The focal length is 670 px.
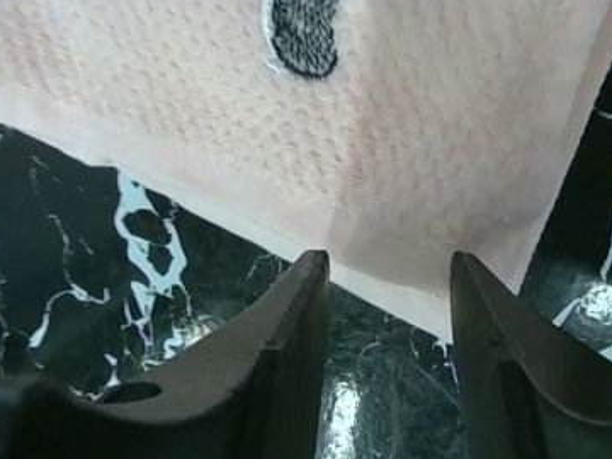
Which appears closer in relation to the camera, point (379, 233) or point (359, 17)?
point (359, 17)

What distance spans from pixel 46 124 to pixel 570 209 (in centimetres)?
14.9

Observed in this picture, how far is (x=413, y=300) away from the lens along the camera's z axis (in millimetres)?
174

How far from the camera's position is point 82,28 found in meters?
0.181

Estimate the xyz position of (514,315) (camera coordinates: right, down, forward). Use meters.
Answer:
(0.033, 0.013, 0.102)

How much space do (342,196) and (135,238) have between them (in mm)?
79

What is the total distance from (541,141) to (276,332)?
0.079m

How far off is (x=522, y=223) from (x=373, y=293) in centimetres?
4.6

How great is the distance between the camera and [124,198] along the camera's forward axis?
0.686ft

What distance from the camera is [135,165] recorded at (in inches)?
7.73

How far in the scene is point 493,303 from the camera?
0.107 metres

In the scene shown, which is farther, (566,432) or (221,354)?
(221,354)

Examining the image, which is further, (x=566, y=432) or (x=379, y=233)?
(x=379, y=233)

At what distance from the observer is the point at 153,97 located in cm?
17.9

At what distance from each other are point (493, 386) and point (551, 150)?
0.250ft

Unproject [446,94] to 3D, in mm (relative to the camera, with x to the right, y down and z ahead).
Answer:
(31, -30, 144)

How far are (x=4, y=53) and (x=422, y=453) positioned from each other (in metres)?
0.164

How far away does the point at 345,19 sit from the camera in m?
0.146

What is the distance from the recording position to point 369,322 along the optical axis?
18.5 cm

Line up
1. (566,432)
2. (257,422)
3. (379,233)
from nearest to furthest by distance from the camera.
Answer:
(566,432) < (257,422) < (379,233)

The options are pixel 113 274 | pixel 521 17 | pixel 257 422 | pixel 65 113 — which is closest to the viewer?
pixel 257 422

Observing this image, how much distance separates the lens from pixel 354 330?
0.617ft

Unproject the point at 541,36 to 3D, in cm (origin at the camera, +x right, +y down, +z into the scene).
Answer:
(4.9, -4.0, 13.2)
